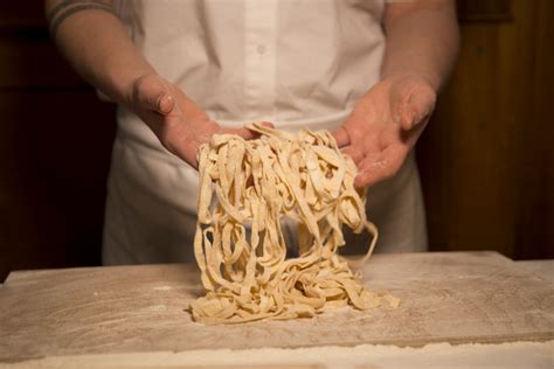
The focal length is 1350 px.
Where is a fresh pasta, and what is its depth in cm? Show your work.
Pixel: (260, 231)
Edges: (276, 318), (278, 131)
Apparent span = √((278 − 276)² + (318 − 131)²) = 187 px
Real span ≈ 24.0 cm
Distance = focal length × real span ÷ apparent span = 1350 × 24.0 ÷ 187 = 173.3 cm
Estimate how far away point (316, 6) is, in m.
1.985
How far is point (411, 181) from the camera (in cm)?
210.6
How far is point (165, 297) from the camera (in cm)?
175.8
